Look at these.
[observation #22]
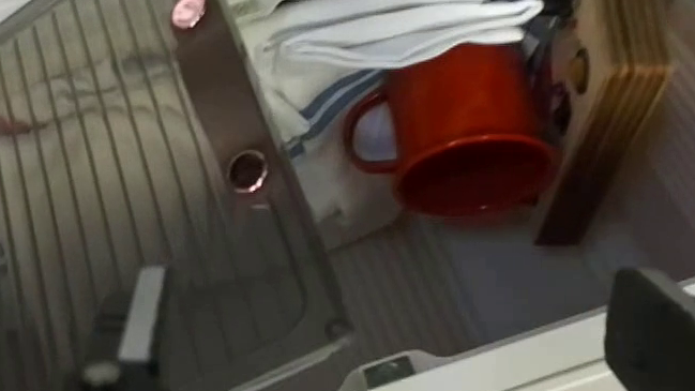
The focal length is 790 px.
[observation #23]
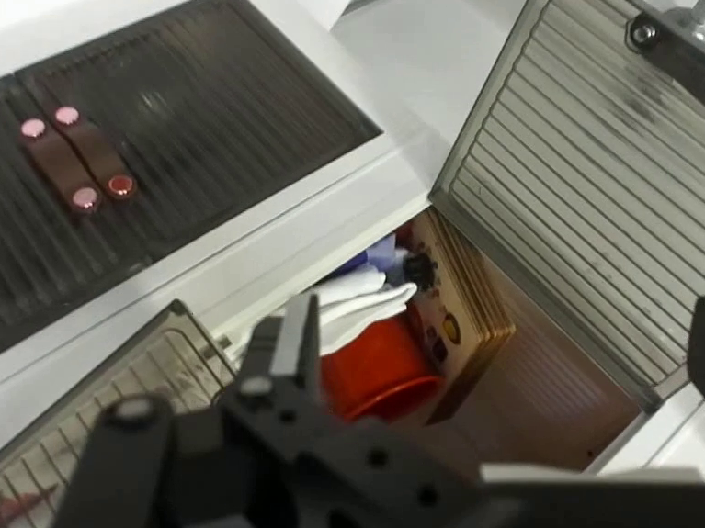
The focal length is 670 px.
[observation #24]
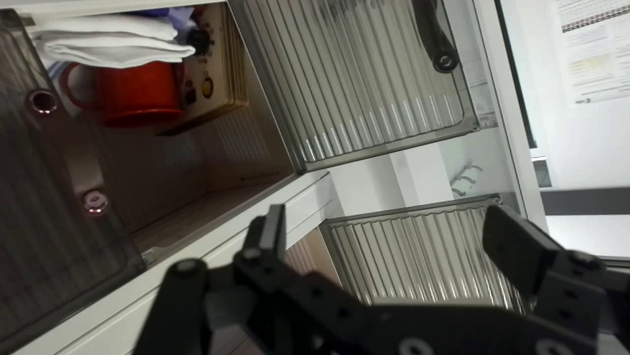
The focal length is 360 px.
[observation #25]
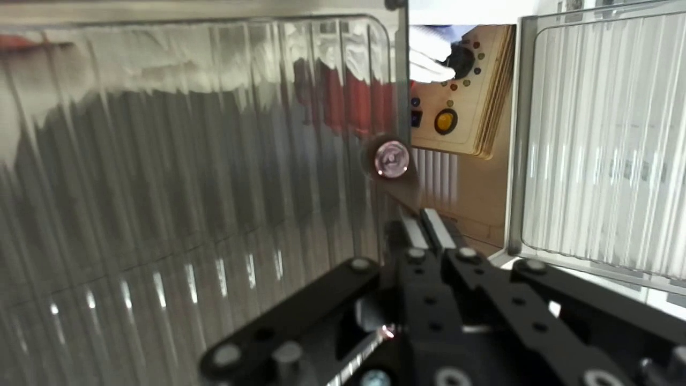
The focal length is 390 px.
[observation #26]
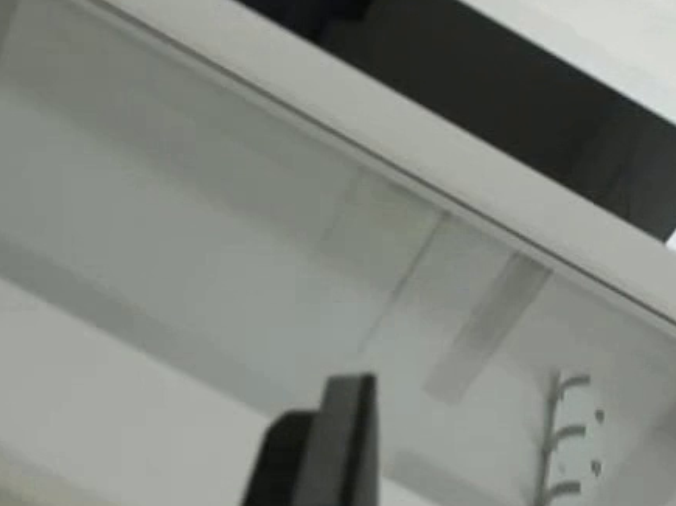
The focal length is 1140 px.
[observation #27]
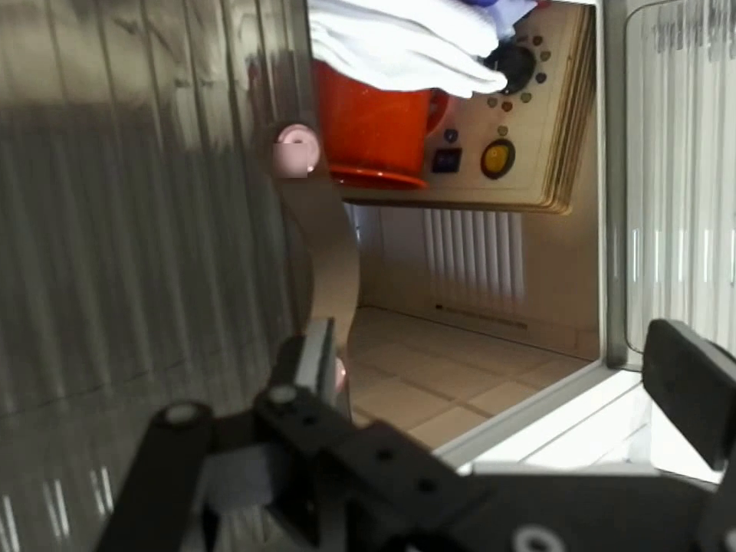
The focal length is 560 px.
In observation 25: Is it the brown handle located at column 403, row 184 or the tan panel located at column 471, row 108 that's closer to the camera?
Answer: the brown handle
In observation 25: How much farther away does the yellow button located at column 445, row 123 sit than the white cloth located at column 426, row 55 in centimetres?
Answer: about 5.3 cm
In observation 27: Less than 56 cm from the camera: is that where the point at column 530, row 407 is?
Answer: yep
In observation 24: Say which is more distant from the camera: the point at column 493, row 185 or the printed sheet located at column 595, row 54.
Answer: the printed sheet located at column 595, row 54
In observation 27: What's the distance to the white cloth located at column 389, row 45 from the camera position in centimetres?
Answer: about 24.9 cm
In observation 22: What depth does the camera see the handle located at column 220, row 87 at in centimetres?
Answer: about 30.4 cm
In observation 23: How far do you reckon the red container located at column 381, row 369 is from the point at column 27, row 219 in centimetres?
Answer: about 26.6 cm
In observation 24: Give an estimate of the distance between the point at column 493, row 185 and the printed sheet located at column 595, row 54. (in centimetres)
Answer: about 193.0 cm
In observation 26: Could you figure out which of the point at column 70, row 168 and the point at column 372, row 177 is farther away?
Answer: the point at column 372, row 177
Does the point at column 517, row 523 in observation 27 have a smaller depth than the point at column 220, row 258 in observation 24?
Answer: yep
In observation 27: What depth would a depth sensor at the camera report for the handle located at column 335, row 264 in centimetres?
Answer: about 18.6 cm
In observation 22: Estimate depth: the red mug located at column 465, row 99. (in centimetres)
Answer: about 44.6 cm
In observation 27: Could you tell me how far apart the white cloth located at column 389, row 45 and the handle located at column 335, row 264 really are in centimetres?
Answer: about 11.8 cm
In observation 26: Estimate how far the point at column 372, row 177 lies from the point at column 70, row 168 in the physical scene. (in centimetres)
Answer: about 45.3 cm
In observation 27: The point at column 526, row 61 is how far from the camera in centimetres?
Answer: about 30.4 cm
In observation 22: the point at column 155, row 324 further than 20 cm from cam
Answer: nope
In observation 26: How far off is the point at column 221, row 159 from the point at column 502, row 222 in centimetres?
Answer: about 41.4 cm
